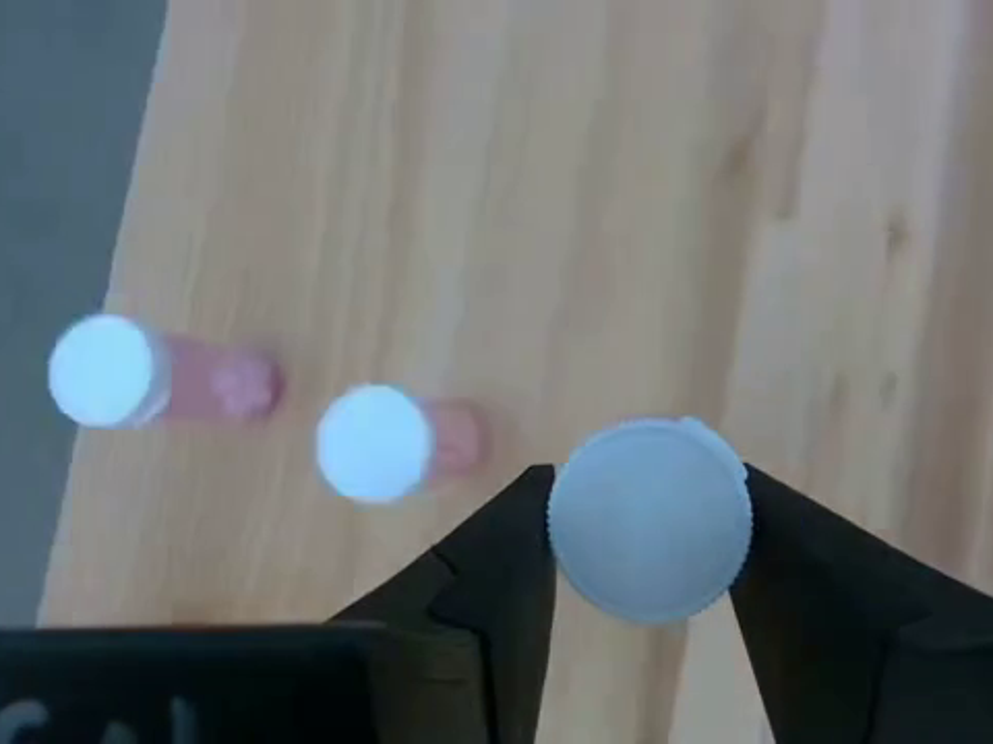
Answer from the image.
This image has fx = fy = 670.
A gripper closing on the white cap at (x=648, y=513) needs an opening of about 2.6 cm.
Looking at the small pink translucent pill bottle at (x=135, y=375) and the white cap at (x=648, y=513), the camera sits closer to the white cap.
